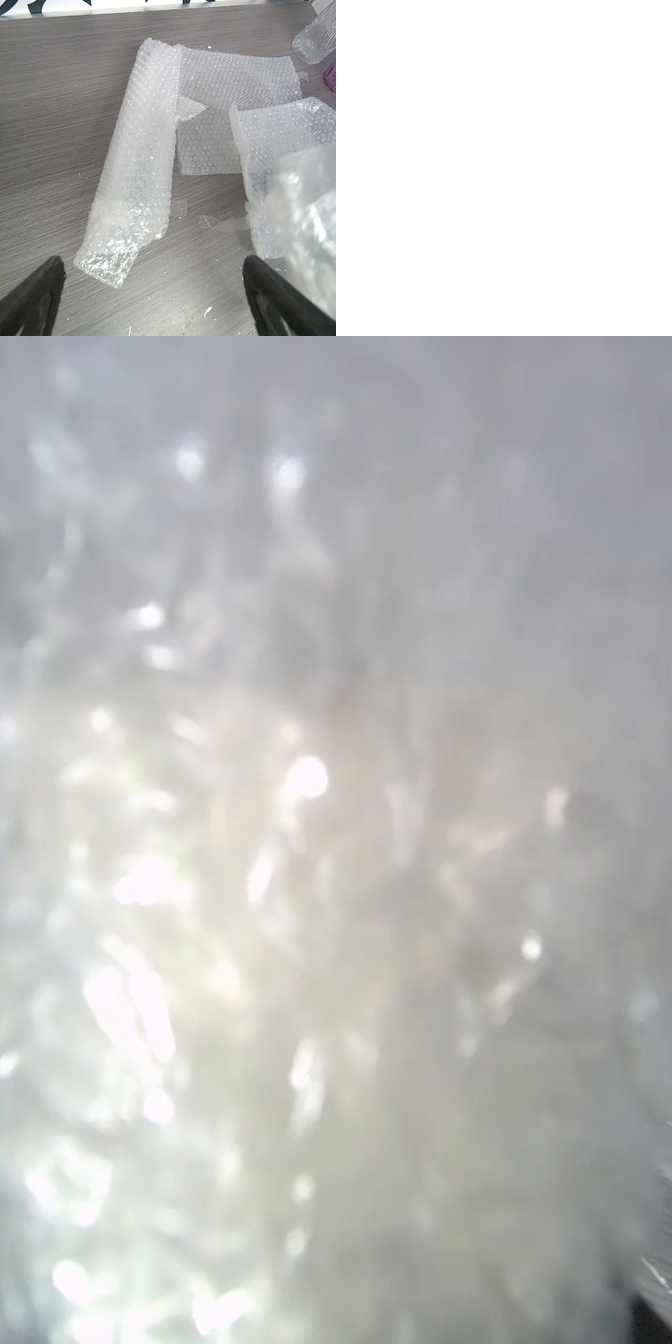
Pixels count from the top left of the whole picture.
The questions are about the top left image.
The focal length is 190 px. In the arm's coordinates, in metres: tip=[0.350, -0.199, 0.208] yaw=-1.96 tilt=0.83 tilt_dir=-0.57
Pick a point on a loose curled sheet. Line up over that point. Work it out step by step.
Loose curled sheet: pixel (138, 162)
Going straight down, the gripper lands at: (130, 251)
Error right in the picture ≈ 0.006 m
Error up in the picture ≈ 0.087 m
Picture right, in the arm's axes = (cos(yaw), sin(yaw)) = (cos(-1.96), sin(-1.96)) = (-0.379, -0.925)
Picture up, in the arm's axes = (-sin(yaw), cos(yaw)) = (0.925, -0.379)
Move = error right * picture right + error up * picture up = 0.006 * (-0.379, -0.925) + 0.087 * (0.925, -0.379) = (0.078, -0.039) m
Target = tip + move = (0.350, -0.199) + (0.078, -0.039) = (0.428, -0.238) m
Distance to move = sqrt(0.078^2 + (-0.039)^2) = 0.087 m
Already lined up (within 0.02 m)? 0.087 >= 0.02, so no
